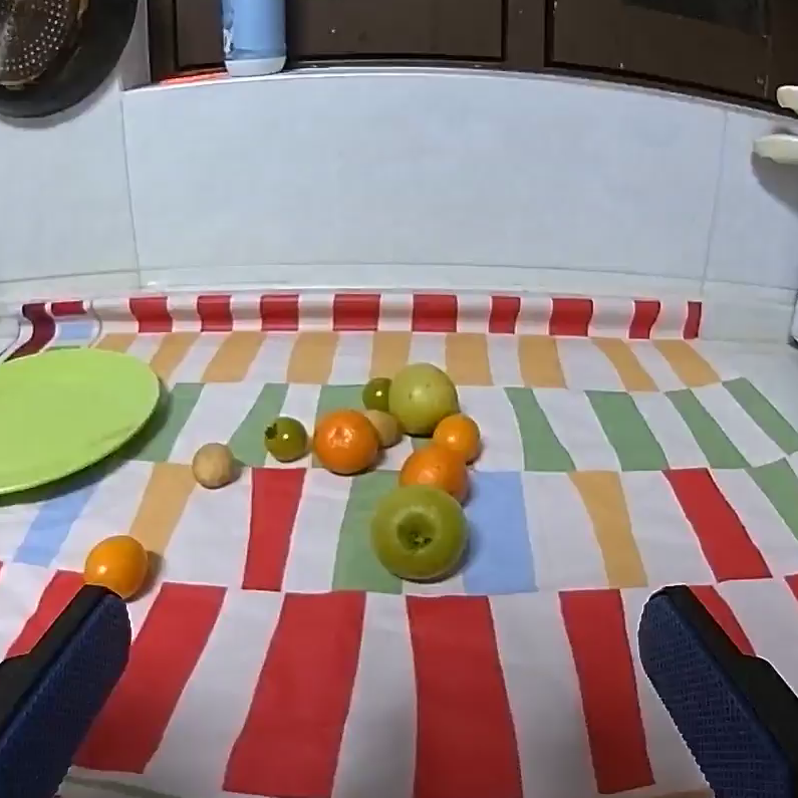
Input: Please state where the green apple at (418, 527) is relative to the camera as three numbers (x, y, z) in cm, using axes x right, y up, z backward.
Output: (1.6, -6.0, -30.1)
